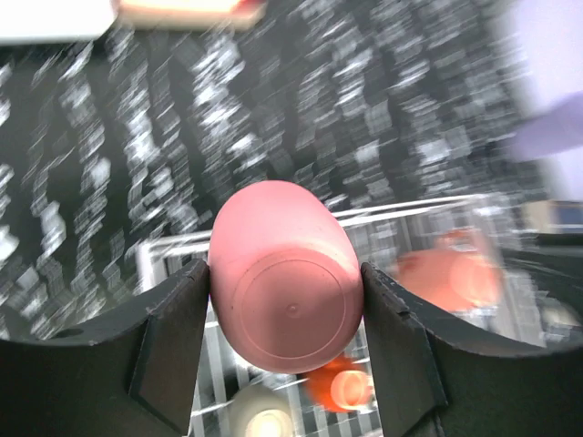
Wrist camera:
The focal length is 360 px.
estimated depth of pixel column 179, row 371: 10.2 cm
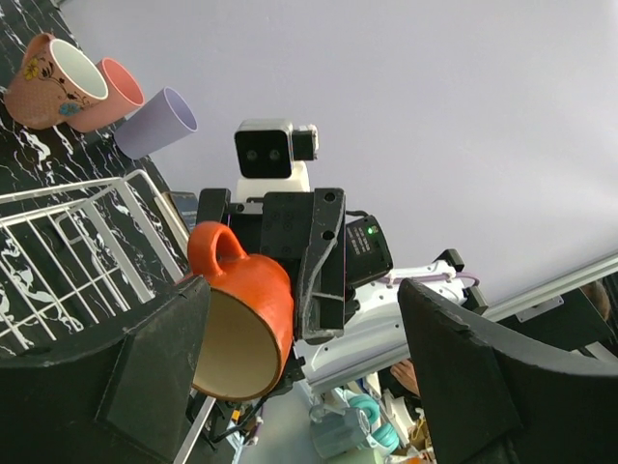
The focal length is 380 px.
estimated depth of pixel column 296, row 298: 19.5 cm
